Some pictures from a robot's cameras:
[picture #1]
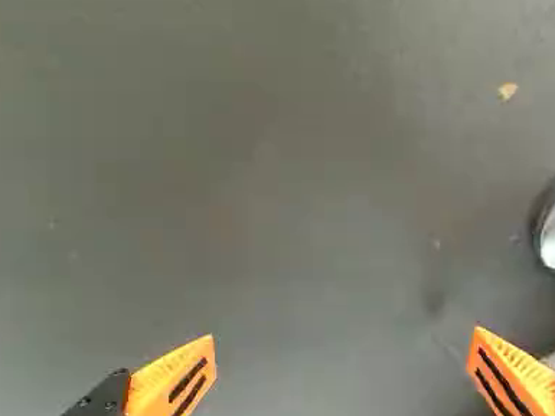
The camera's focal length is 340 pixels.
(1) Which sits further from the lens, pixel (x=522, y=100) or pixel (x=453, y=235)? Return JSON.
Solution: {"answer": "pixel (x=453, y=235)"}
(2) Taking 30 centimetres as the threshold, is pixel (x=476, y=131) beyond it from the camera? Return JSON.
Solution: {"answer": false}
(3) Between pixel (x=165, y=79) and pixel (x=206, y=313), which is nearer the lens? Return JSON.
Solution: {"answer": "pixel (x=165, y=79)"}
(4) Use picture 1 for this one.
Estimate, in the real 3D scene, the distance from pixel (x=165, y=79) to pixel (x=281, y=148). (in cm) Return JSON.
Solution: {"answer_cm": 5.1}
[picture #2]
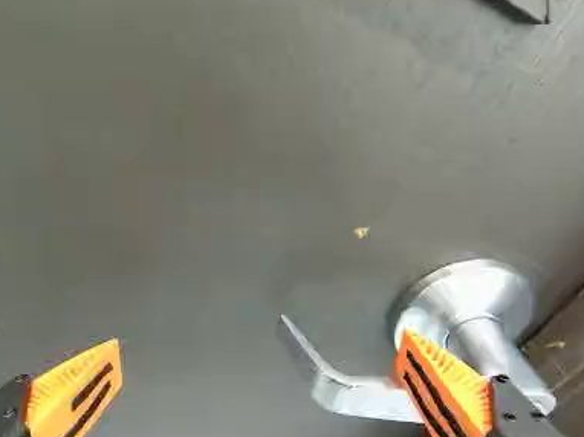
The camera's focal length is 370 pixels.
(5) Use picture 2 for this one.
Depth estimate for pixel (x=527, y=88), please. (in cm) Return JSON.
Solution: {"answer_cm": 19.0}
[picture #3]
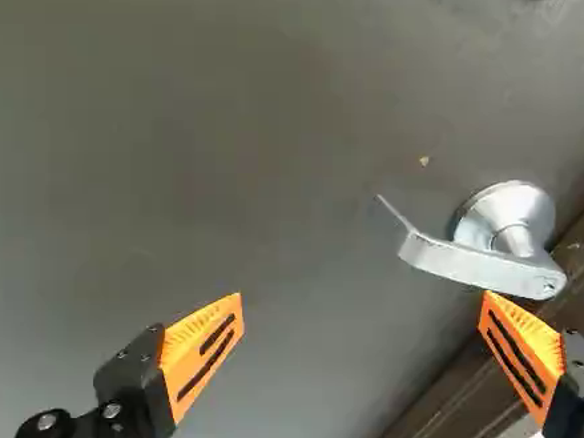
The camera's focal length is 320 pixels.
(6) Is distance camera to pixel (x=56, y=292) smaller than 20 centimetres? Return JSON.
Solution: {"answer": false}
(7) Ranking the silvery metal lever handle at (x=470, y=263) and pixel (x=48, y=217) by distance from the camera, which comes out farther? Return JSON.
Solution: {"answer": "pixel (x=48, y=217)"}
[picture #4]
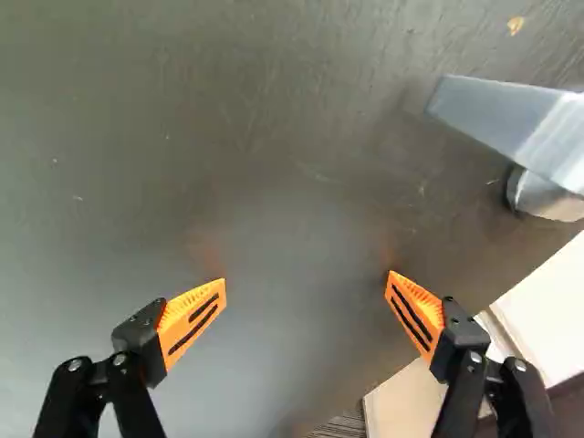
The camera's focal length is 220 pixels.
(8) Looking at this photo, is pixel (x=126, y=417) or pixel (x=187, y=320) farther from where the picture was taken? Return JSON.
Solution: {"answer": "pixel (x=187, y=320)"}
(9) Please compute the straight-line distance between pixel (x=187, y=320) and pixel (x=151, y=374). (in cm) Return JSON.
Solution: {"answer_cm": 4.1}
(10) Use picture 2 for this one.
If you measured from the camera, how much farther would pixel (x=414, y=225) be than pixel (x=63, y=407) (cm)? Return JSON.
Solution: {"answer_cm": 9.4}
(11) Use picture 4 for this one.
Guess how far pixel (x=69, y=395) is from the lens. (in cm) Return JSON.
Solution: {"answer_cm": 8.3}
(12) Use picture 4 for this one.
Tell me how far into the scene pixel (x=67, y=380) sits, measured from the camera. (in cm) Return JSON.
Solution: {"answer_cm": 9.0}
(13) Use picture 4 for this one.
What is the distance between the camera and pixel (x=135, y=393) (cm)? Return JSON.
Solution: {"answer_cm": 8.4}
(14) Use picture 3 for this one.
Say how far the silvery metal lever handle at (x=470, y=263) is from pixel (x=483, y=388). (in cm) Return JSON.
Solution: {"answer_cm": 20.2}
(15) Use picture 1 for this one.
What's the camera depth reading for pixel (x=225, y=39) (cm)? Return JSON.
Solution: {"answer_cm": 14.3}
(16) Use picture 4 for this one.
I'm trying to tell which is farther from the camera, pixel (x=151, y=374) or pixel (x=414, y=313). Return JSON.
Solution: {"answer": "pixel (x=414, y=313)"}
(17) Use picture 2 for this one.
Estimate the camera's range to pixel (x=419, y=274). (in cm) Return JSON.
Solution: {"answer_cm": 22.8}
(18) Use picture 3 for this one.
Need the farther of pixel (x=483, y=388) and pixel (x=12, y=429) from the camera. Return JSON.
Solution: {"answer": "pixel (x=12, y=429)"}
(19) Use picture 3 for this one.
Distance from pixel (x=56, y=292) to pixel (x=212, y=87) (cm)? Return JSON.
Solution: {"answer_cm": 23.1}
